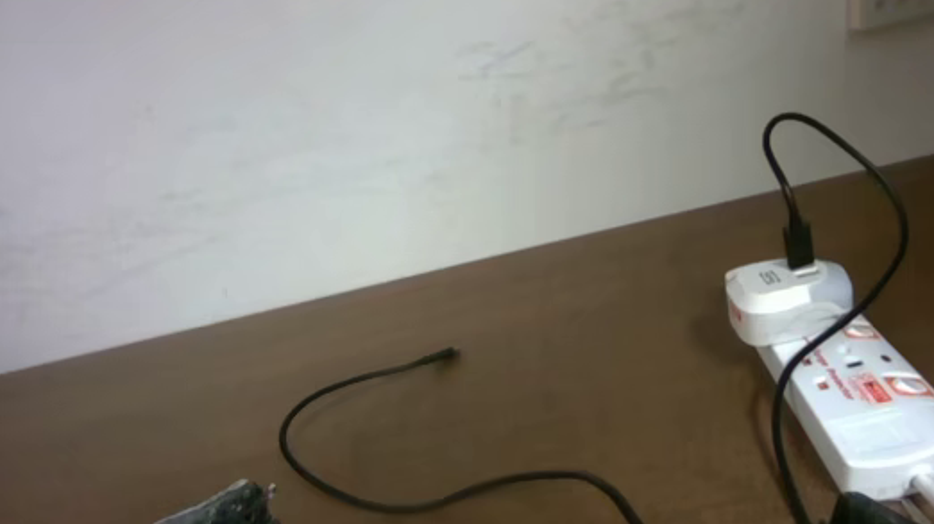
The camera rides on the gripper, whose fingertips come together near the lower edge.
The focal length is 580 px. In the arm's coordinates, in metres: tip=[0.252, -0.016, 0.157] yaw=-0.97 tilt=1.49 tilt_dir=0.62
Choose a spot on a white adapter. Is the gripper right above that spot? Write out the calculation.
White adapter: pixel (786, 304)
Spot straight below the gripper: below the picture
Gap right in the picture ≈ 0.110 m
Gap up in the picture ≈ 0.233 m
Picture right, in the arm's axes = (cos(yaw), sin(yaw)) = (cos(-0.97), sin(-0.97)) = (0.565, -0.825)
Picture up, in the arm's axes = (-sin(yaw), cos(yaw)) = (0.825, 0.565)
Move = gap right * picture right + gap up * picture up = 0.110 * (0.565, -0.825) + 0.233 * (0.825, 0.565) = (0.254, 0.041) m
New position = tip + move = (0.252, -0.016) + (0.254, 0.041) = (0.506, 0.025) m
Distance to move = sqrt(0.254^2 + 0.041^2) = 0.257 m
Lined up (within 0.02 m)? 0.257 >= 0.02, so no
